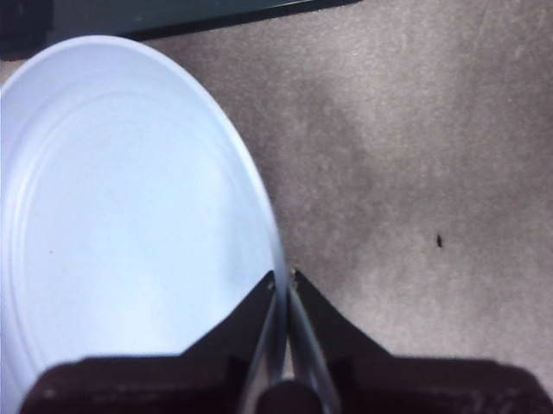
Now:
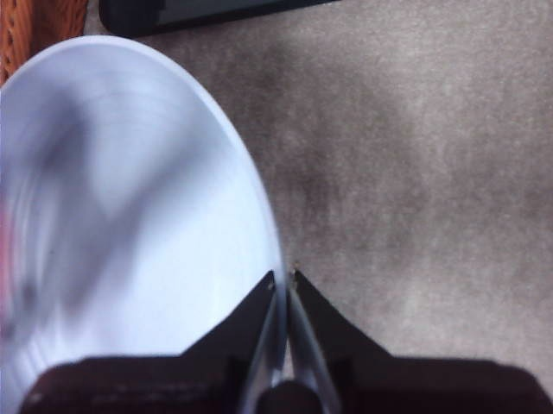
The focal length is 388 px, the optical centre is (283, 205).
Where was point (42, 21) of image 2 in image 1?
out of view
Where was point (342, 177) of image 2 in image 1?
hidden
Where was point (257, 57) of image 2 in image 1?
hidden
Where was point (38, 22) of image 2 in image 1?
out of view
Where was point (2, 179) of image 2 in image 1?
out of view
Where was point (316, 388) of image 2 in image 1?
on the gripper
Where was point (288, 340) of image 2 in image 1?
on the gripper
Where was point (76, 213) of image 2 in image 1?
out of view
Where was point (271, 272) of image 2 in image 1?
on the gripper
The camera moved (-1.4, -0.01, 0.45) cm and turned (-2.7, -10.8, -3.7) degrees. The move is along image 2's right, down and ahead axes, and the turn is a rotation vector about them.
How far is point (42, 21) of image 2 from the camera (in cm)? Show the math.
Match in image 1: out of view, so can't triangulate
Depth by eye ≈ 25.3 cm
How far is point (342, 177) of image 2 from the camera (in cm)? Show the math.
Match in image 1: hidden, so can't triangulate
Depth by eye ≈ 20.1 cm
